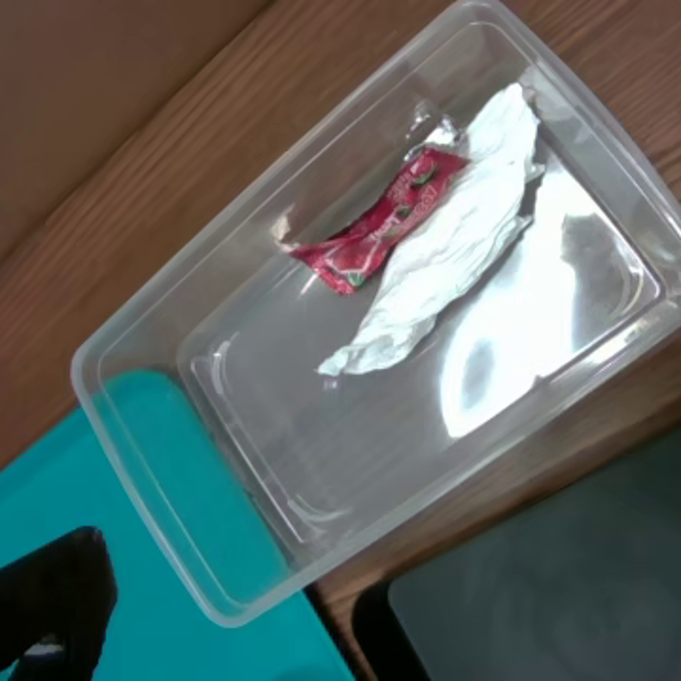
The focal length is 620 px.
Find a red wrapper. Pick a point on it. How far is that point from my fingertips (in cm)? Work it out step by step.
Where the fingertips would meet: at (401, 564), depth: about 9.5 cm
Red wrapper: at (343, 258), depth: about 38.8 cm
Ahead = object depth - fingertip depth = 38.8 - 9.5 = 29.3 cm
Right of the fingertips: about -3.7 cm
Down from the fingertips: about -8.5 cm
Total distance = sqrt(ahead^2 + right^2 + down^2) = sqrt(29.3^2 + (-3.7)^2 + (-8.5)^2) = 30.7 cm
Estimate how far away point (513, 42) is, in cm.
29.5
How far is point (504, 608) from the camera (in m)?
0.39
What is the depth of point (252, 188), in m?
0.33
